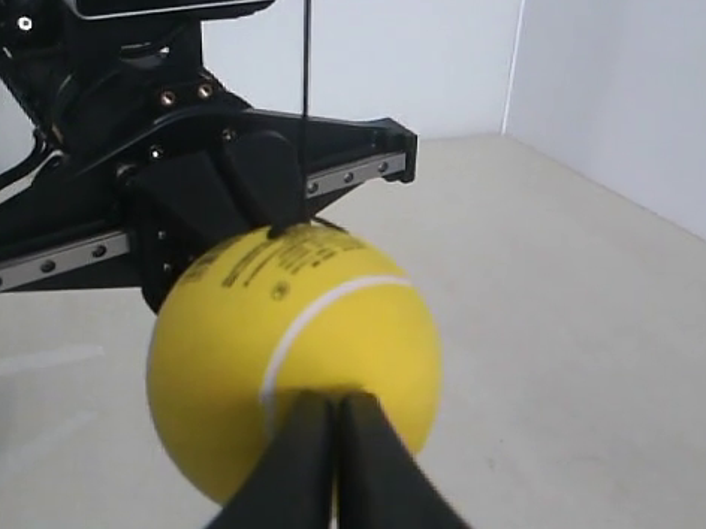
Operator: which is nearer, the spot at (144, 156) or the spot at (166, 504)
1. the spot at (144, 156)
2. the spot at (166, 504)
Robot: 1
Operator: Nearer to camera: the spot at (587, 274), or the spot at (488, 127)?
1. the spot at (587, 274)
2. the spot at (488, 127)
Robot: 1
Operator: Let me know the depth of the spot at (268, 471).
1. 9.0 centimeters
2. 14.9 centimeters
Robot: 1
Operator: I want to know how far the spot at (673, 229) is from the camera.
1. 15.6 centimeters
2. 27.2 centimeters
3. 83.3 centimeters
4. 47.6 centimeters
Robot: 3
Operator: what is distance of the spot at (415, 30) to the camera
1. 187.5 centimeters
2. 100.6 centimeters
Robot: 2
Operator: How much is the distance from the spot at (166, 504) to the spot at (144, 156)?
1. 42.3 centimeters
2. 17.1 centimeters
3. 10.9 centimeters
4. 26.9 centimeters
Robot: 4
